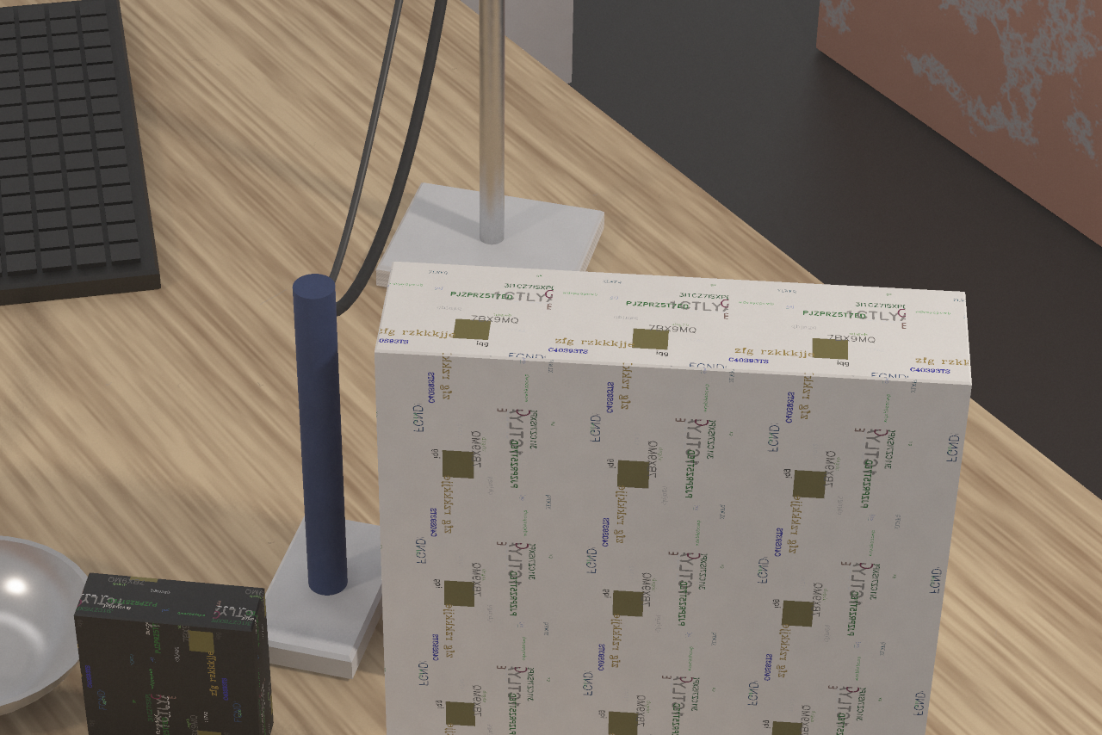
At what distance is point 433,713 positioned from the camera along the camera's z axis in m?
1.146

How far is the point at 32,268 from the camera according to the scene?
1560 mm

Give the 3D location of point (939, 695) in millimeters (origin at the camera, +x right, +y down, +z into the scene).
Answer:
(183, 154, 1332)

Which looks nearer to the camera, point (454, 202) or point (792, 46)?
point (454, 202)

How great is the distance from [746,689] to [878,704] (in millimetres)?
53

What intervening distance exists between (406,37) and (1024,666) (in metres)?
0.646

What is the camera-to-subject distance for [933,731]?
4.308ft

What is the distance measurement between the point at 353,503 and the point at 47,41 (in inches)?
18.43

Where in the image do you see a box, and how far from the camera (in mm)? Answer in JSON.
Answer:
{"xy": [173, 657], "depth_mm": 1252}

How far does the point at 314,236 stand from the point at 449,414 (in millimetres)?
584

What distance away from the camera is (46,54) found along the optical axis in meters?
1.735

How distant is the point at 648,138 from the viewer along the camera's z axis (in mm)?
2921

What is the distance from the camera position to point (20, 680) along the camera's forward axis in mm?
1326

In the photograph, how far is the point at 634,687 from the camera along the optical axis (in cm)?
112.9

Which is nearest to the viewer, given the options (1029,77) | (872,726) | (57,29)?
(872,726)

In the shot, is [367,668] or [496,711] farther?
[367,668]

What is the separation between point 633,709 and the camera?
1.137m

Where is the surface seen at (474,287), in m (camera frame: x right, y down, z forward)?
(-0.029, -0.030, 1.064)
